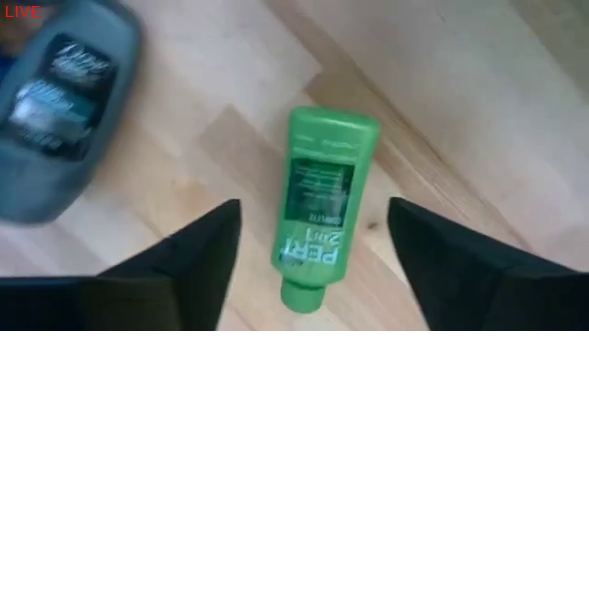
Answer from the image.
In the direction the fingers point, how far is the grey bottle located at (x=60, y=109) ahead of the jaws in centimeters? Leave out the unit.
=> 3.0
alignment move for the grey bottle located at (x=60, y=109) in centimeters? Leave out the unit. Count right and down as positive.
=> [-10.9, -3.4]
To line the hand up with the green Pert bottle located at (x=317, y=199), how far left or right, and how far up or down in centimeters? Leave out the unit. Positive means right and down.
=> [-0.2, -0.5]
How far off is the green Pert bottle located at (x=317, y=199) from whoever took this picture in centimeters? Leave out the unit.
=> 11.2
